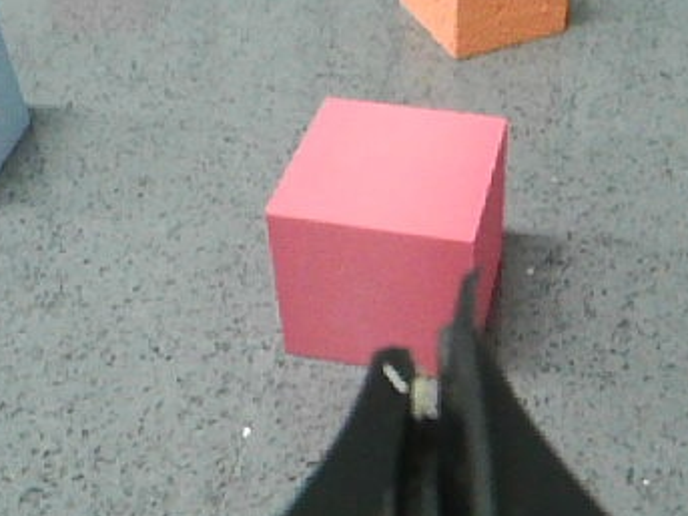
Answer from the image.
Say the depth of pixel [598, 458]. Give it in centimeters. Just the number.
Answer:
28.7
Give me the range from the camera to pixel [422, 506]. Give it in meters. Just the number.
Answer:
0.092
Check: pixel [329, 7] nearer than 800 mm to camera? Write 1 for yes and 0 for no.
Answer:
1
